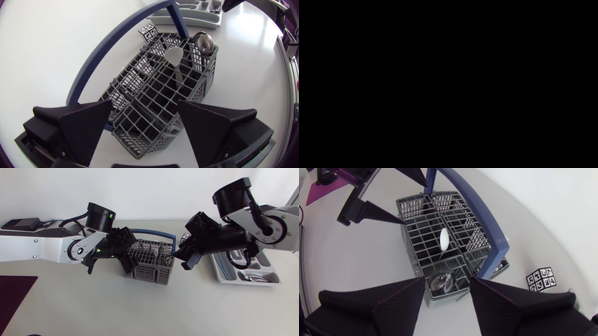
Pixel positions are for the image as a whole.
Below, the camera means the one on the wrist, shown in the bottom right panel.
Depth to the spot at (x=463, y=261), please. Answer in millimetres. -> 214 millimetres.
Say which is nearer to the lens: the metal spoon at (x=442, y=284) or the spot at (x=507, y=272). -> The metal spoon at (x=442, y=284).
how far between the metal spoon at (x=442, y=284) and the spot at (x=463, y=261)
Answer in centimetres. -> 5.5 centimetres.
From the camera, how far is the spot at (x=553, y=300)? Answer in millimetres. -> 44 millimetres.
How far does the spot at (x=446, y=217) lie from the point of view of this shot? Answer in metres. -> 0.259 metres.
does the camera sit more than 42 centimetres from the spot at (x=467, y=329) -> No.
